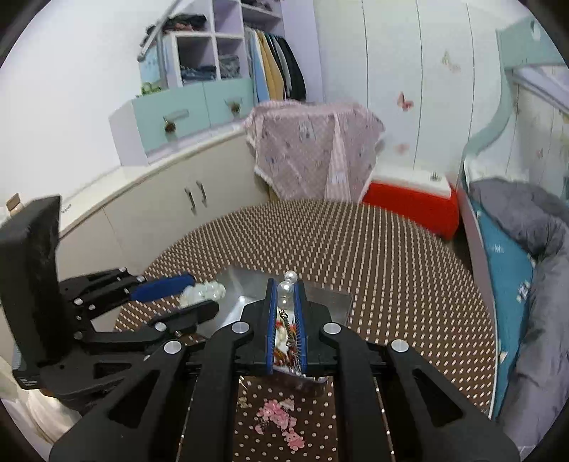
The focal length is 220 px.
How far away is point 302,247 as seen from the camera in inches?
13.92

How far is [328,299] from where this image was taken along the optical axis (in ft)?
0.69

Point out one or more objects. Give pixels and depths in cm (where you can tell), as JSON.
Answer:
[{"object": "pearl necklace", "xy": [287, 289]}, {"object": "carving", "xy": [201, 290], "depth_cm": 16.1}, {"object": "red box", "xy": [409, 203], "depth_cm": 121.0}]

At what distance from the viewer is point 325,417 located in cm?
15.0

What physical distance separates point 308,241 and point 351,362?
30.7 cm

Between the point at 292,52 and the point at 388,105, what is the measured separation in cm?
75.7

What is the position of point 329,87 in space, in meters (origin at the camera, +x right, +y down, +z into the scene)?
(0.332, -1.057, 1.333)

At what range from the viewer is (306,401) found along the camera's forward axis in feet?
0.55

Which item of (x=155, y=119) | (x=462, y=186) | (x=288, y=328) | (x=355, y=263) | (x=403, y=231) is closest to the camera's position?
(x=288, y=328)

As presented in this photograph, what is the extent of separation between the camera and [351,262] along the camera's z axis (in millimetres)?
314

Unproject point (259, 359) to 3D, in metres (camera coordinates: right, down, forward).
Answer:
(-0.008, 0.042, 0.064)

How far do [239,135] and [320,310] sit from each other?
1059 millimetres

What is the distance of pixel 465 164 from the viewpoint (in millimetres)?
1046

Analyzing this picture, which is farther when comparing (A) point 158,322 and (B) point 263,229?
(B) point 263,229

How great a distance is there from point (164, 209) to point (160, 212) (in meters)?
0.02

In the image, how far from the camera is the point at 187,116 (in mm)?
804

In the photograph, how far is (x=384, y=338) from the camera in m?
0.21

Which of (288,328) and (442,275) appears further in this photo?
(442,275)
